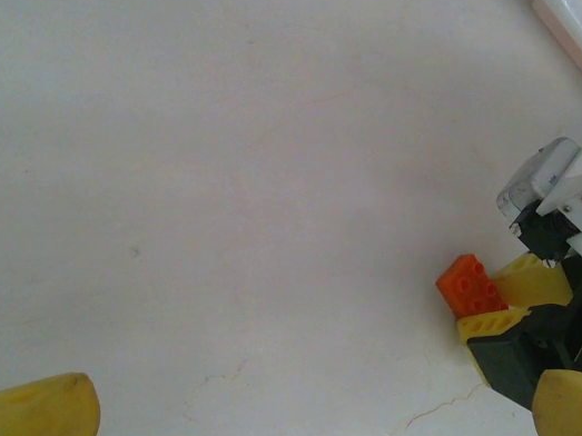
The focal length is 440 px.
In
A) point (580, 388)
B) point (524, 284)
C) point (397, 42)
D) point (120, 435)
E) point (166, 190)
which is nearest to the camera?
point (580, 388)

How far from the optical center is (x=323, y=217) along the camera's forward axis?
24.4 cm

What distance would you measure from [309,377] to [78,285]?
0.391 ft

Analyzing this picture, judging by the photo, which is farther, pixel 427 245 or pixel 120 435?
pixel 427 245

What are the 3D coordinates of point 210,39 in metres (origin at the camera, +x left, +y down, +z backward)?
(0.042, -0.094, -0.235)

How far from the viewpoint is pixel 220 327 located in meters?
0.21

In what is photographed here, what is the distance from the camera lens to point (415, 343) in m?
0.25

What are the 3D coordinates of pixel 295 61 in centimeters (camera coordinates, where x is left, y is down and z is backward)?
(-0.3, -9.0, -25.5)

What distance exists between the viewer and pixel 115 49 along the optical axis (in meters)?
0.21

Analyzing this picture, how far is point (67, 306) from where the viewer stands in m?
0.18

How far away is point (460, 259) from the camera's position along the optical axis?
0.27m

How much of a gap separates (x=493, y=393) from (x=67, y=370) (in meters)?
0.25

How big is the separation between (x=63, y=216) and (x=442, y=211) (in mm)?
216

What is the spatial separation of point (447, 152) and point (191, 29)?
6.99 inches

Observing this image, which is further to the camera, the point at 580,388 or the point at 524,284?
the point at 524,284

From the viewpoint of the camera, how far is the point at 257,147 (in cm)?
23.5

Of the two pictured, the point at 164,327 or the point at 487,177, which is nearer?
the point at 164,327

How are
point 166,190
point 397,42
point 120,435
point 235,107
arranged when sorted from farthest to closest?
point 397,42 > point 235,107 > point 166,190 > point 120,435

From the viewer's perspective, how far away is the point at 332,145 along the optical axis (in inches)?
10.04

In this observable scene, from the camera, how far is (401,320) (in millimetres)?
253

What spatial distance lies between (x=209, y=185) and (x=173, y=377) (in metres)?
0.09

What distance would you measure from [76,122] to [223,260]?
0.298 ft

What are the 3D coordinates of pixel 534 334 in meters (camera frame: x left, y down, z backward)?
(-0.113, 0.054, -0.196)
